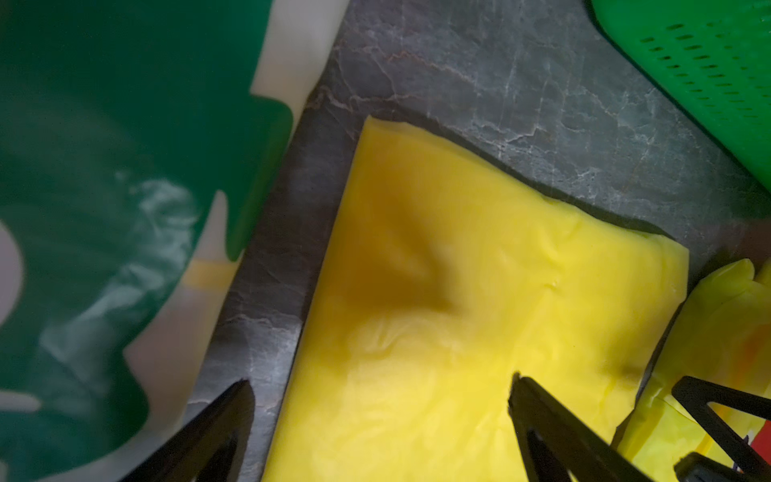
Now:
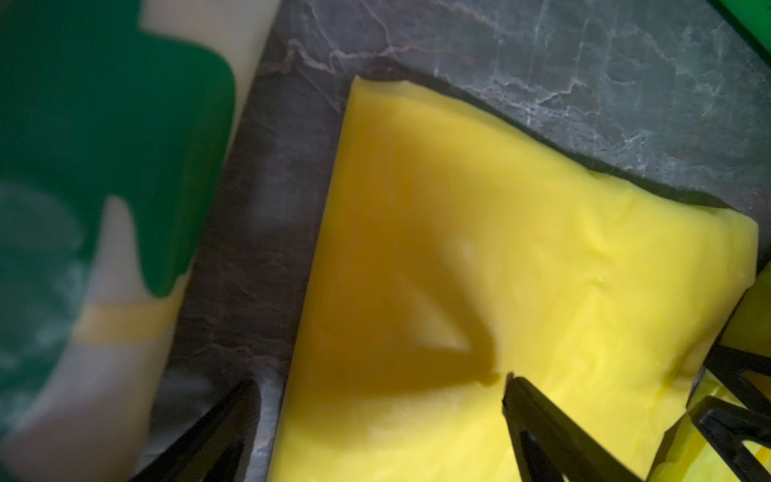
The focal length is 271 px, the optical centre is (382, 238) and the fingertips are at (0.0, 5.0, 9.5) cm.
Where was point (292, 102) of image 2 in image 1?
[319, 130]
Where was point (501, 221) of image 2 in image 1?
[475, 232]
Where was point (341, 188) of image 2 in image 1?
[352, 197]
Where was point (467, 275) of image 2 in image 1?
[446, 272]
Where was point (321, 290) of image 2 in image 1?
[331, 276]
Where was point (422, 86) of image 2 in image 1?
[417, 126]
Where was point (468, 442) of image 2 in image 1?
[442, 414]
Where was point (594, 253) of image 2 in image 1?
[548, 261]
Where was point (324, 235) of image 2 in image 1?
[336, 234]
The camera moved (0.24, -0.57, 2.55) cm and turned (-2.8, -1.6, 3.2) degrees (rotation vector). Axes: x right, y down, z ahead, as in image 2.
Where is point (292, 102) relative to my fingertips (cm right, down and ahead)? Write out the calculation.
In image 1: (319, 130)
Lens distortion: small
Corrected for the turn = (319, 130) rotated by (2.8, 1.6, -3.2) degrees = (319, 119)
Disparity in x = 319 - 292 = 27 px
Pixels from centre = 319 - 382 = -63 px
Depth = (focal length · move right - pixels from centre · move ahead) / disparity = (271 · 0.24 - (-63) · 2.55) / 27 = (65.04 - (-160.65)) / 27 = 225.69 / 27 = 8.4 cm
Right of the camera ≈ -2.8 cm
Down from the camera ≈ -4.0 cm
Offset = (right, down, depth) - fingertips = (-2.8, -4.0, 8.4) - (0.0, 5.0, 9.5) = (-2.8, -9.0, -1.1) cm
Between the fingers? no
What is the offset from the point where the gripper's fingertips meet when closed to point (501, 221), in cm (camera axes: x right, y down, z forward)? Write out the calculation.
In image 1: (475, 232)
Lens distortion: small
Corrected for the turn = (475, 232) rotated by (2.8, 1.6, -3.2) degrees = (483, 213)
Disparity in x = 483 - 501 = -18 px
Pixels from centre = 483 - 382 = 101 px
Depth = (focal length · move right - pixels from centre · move ahead) / disparity = (271 · 0.24 - 101 · 2.55) / (-18) = (65.04 - 257.55) / (-18) = -192.51 / (-18) = 10.7 cm
Right of the camera = (x - centre x) · depth / focal length = (501 - 382) · 10.7 / 271 = 4.7 cm
Down from the camera = (y - centre y) · depth / focal length = (221 - 238) · 10.7 / 271 = -0.7 cm
Offset = (right, down, depth) - fingertips = (4.7, -0.7, 10.7) - (0.0, 5.0, 9.5) = (4.7, -5.7, 1.2) cm
Between the fingers? no
